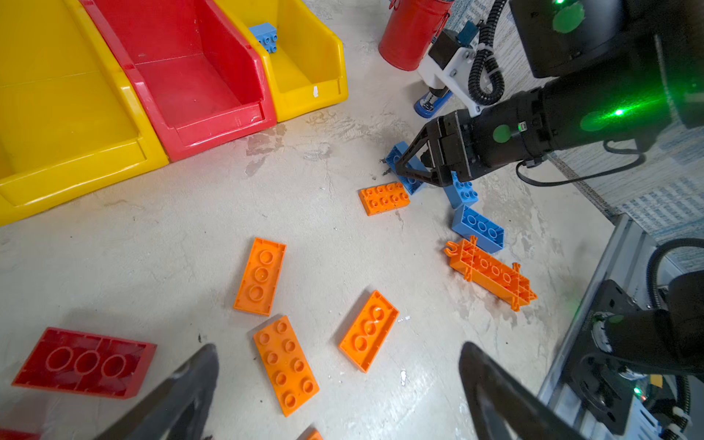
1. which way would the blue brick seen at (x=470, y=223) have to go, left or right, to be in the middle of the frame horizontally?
left
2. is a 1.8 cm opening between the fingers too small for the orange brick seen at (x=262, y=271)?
yes
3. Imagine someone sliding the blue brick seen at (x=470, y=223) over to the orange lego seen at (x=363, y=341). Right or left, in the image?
left
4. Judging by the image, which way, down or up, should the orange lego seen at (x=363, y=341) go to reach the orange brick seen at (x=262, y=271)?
up
